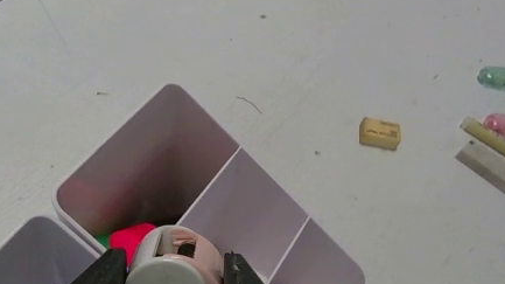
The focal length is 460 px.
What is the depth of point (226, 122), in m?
0.411
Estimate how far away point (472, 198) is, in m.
0.388
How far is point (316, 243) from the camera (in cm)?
26.7
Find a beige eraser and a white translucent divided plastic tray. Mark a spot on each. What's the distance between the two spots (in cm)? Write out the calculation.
Beige eraser: pixel (378, 133), depth ≈ 40.2 cm
White translucent divided plastic tray: pixel (170, 165), depth ≈ 28.6 cm
Difference across the image ≈ 18.2 cm
Depth difference = 40.2 − 28.6 = 11.6 cm
Straight-line distance = √(difference across the image² + depth difference²) = √(18.2² + 11.6²) = 21.6 cm
